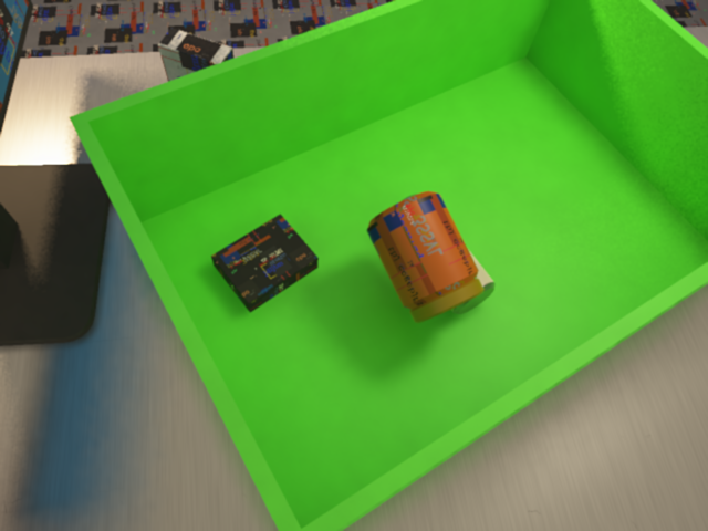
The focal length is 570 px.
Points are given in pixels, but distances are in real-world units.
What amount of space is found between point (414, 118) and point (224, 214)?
278 mm

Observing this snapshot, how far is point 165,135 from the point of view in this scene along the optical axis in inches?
21.82

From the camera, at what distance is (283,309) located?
0.605 metres

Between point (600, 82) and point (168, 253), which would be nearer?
point (168, 253)

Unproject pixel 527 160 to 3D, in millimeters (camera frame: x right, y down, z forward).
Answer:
(220, -133, 725)

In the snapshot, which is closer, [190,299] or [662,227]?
[190,299]

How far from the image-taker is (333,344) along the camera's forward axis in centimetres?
59.1

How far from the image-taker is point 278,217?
2.061 feet

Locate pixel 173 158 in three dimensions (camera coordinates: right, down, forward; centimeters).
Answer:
(-18.6, -11.0, 58.6)

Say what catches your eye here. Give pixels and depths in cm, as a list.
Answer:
- jar (425,256): 51.2 cm
- box (264,262): 60.1 cm

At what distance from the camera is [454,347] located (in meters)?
0.599

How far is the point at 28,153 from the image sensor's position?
0.676 meters

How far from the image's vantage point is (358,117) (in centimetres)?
70.8

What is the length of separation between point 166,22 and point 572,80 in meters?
1.379

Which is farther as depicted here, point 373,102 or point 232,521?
point 373,102

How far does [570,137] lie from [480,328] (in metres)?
0.310

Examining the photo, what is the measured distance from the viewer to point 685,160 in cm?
66.6

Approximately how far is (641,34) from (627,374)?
0.380 metres
